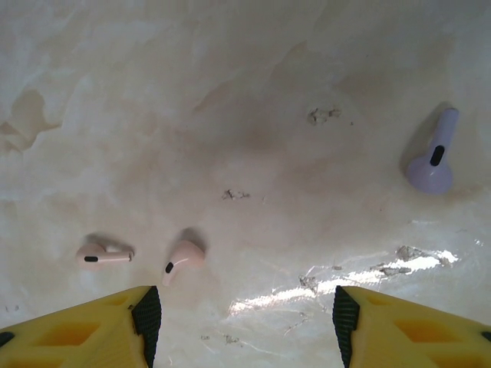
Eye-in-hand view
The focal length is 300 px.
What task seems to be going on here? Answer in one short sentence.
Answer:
A gripper seems to be getting ready to pick up earbuds.
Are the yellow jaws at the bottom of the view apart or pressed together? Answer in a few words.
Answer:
Apart, with a gap between
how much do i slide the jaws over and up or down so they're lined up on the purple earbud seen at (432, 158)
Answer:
right by 7 centimetres / up by 3 centimetres
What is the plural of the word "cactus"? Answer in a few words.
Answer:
Cacti or cactuses
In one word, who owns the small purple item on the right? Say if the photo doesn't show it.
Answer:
Unknown
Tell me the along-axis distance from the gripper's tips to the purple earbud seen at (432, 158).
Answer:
3 centimetres
